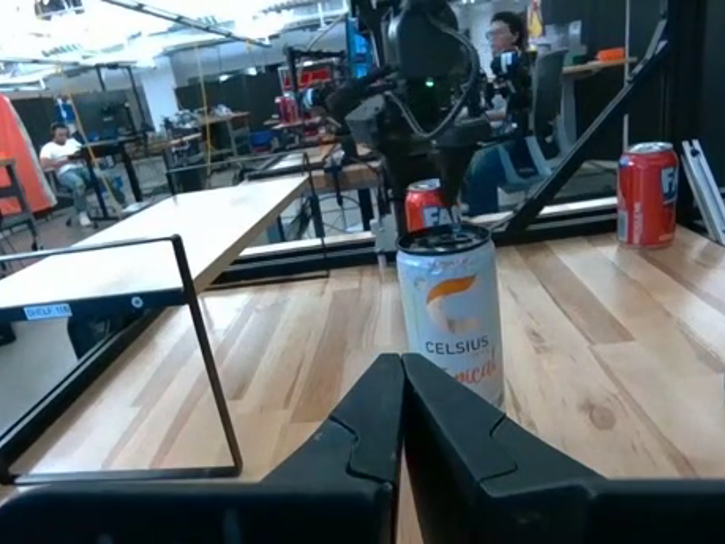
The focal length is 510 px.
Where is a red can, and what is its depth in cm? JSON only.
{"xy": [649, 163], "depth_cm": 62.2}
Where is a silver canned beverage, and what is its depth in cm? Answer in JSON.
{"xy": [446, 268], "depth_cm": 28.1}
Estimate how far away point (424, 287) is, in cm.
29.0
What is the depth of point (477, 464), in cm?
6.2
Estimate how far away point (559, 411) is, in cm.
37.8
